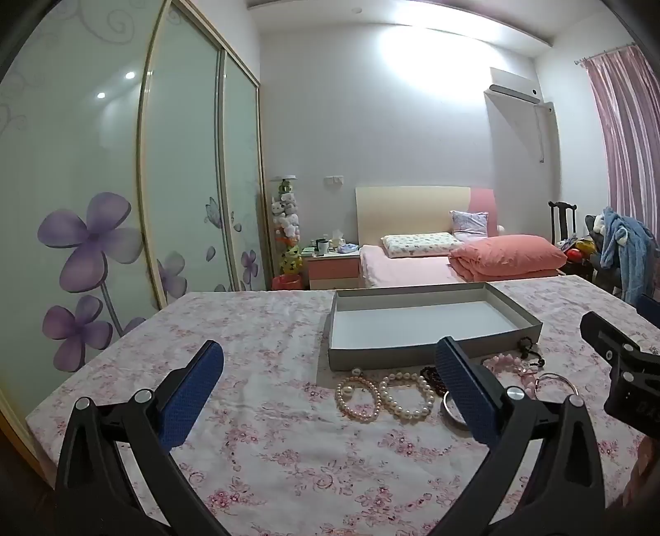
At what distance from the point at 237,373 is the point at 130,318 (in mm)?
725

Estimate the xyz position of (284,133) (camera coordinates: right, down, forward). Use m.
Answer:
(-0.450, -1.336, 2.249)

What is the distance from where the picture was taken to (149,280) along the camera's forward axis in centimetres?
83.7

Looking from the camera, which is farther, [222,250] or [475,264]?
[222,250]

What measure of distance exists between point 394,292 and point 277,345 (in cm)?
24.8

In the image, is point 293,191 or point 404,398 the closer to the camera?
point 404,398

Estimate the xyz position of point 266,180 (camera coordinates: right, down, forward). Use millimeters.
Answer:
(-618, -866, 2358)

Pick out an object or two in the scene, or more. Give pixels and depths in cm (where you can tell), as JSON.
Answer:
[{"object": "wardrobe doors", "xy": [83, 205]}, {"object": "bed", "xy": [453, 259], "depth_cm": 164.0}, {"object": "shallow grey box", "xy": [425, 355], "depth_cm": 29.7}]

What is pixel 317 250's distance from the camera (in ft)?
7.554

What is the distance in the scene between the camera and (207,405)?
243 millimetres

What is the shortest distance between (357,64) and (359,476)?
116.21 inches

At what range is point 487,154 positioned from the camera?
215.6 cm

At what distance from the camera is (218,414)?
0.233m

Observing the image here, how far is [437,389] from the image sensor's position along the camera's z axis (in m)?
0.251

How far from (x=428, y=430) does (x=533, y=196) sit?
3221 mm

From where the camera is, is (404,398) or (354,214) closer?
(404,398)

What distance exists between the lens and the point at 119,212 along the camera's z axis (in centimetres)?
66.0

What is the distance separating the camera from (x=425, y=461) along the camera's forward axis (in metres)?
0.164
